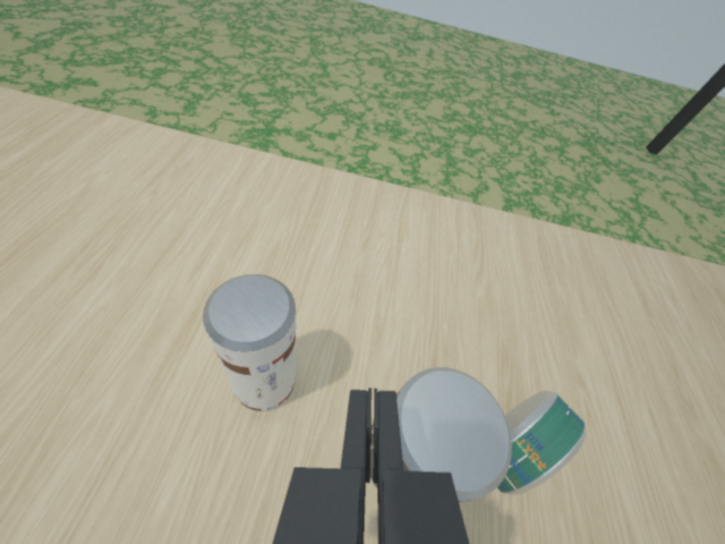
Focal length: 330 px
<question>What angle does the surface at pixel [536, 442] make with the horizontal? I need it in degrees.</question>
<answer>28</answer>
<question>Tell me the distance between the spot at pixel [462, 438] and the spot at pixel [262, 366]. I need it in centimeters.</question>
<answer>12.7</answer>
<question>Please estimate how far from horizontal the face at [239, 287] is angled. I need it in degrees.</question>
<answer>0</answer>
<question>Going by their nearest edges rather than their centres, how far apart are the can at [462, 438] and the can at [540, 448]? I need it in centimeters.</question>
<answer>1.0</answer>
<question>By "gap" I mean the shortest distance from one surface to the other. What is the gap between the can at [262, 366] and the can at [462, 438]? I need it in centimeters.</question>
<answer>7.5</answer>
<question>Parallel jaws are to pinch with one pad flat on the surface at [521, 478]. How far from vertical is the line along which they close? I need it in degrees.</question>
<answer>62</answer>
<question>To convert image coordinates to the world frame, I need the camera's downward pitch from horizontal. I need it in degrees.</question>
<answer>52</answer>
